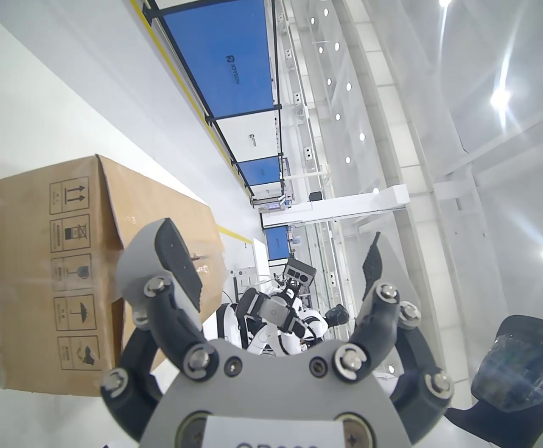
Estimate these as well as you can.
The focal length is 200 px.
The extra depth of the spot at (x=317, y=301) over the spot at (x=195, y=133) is 4.23 metres.
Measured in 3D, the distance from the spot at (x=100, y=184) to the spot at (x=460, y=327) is 7.79 metres.
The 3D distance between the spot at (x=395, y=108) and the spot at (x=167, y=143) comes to 6.62 metres.
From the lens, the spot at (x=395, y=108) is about 5.85 metres away.
